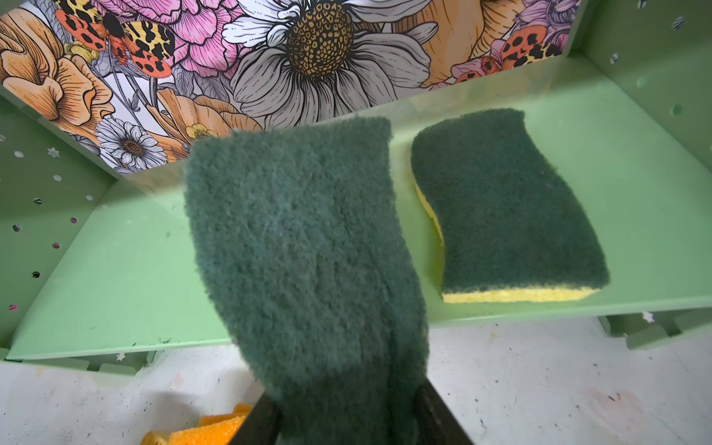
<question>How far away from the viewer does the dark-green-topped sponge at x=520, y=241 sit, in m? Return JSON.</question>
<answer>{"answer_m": 0.115}</answer>
